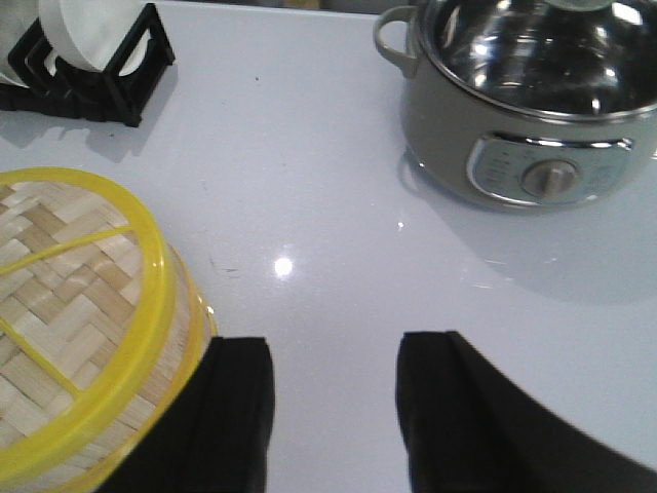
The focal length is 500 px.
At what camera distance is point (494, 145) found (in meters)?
0.399

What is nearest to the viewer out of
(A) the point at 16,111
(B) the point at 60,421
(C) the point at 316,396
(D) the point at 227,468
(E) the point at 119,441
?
(D) the point at 227,468

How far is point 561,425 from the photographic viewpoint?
0.078 meters

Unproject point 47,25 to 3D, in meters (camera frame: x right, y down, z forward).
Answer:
(-0.269, -0.203, 0.495)

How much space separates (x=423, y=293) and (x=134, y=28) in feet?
1.350

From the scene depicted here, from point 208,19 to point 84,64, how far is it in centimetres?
21.4

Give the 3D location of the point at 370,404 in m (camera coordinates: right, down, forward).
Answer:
(0.036, 0.135, 0.405)

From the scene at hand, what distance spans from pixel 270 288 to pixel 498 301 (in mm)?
203

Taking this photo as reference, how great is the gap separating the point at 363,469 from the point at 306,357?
9.7 centimetres

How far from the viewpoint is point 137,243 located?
331 millimetres

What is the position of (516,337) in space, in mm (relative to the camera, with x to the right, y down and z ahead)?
(161, 86, 426)

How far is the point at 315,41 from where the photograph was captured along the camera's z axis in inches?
25.26

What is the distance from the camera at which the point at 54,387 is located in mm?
279

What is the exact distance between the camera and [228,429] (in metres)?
0.081

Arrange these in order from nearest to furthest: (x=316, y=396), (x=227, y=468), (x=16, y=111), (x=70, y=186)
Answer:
(x=227, y=468)
(x=70, y=186)
(x=316, y=396)
(x=16, y=111)

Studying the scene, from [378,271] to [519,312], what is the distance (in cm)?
12.6

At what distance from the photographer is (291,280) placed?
18.38 inches

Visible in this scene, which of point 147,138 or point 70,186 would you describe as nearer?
point 70,186

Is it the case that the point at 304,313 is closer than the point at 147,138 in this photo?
Yes

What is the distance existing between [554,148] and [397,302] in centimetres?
17.8

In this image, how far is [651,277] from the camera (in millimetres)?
448

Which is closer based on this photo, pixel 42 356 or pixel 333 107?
pixel 42 356

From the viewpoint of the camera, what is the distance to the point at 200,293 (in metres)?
0.450
